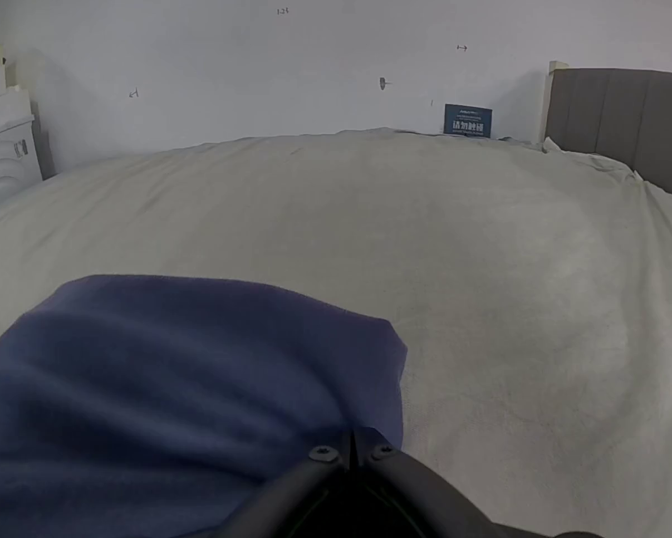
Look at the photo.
From where this photo was taken, how far away is the surface at (265,157), in m? Roughly is fine.
Answer: 0.61 metres
Is the surface at (159,195) less than 0.88 metres away from where the picture was taken? Reply YES or NO.
Answer: YES
Where along the depth axis is the surface at (116,259), counting from the camera, in m? Roughly is fine.
Answer: 0.27 metres
What distance separates the surface at (337,286) from the surface at (593,370), in m? Roughly is fine.
Answer: 0.17 metres
